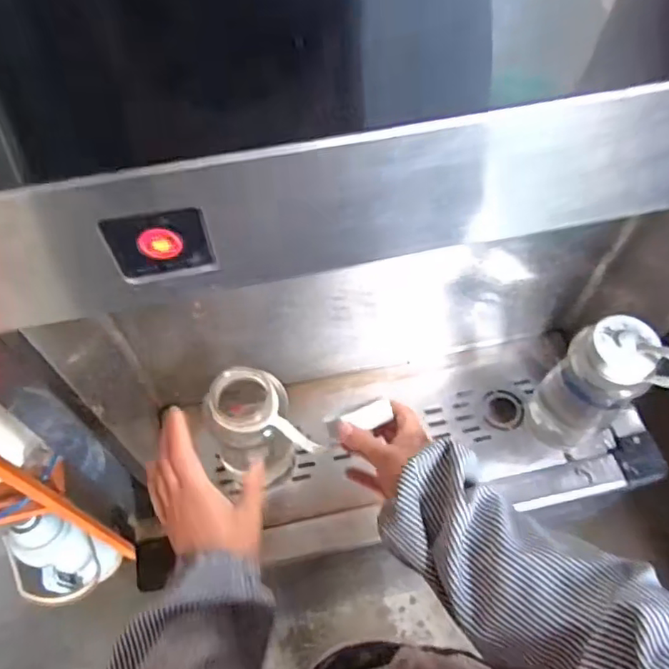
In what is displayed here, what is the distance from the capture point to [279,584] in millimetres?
1247

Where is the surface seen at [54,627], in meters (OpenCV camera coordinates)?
(-0.696, 0.729, 1.372)

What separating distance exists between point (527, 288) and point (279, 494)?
42.7 centimetres

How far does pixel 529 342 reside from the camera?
80.2cm

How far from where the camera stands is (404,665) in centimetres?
45.3

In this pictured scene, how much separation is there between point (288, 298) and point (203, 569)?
37.5 centimetres

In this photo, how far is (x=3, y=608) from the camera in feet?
4.360

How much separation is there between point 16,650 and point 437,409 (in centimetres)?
124.9

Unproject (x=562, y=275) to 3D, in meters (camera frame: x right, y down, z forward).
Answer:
(0.293, -0.075, 0.753)

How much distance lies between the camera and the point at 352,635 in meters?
1.229

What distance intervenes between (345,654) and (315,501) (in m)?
0.189

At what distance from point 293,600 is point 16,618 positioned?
69.0cm

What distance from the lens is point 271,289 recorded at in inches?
28.29

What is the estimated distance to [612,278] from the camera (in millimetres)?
677

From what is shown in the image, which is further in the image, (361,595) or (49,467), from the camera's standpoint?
(361,595)

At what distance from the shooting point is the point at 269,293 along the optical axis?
0.717m

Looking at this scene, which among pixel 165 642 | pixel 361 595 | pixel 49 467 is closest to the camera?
pixel 165 642

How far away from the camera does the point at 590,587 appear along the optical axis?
35.2cm

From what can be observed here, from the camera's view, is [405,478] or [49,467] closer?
[405,478]

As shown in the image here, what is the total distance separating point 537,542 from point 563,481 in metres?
0.326

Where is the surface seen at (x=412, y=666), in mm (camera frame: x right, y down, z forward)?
(62, 268, 449)

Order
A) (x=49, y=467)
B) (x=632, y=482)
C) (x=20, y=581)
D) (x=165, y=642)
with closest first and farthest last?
(x=165, y=642) < (x=632, y=482) < (x=49, y=467) < (x=20, y=581)
